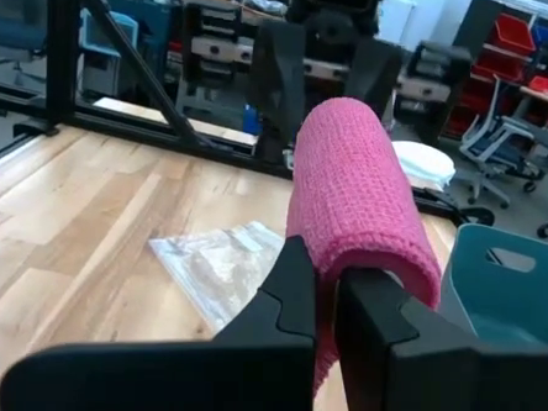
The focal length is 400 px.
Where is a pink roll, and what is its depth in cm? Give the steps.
Position in the image: (352, 209)
Edge pixels: (309, 248), (423, 229)
Size in pixels = sqrt((423 - 309)^2 + (248 - 229)^2) = 116 px
Physical size ≈ 2.8 cm
Depth = focal length * physical size / size in pixels = 400 * 2.8 / 116 = 9.7 cm
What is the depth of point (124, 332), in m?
0.34
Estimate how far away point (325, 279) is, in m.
0.09
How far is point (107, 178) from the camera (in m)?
0.55
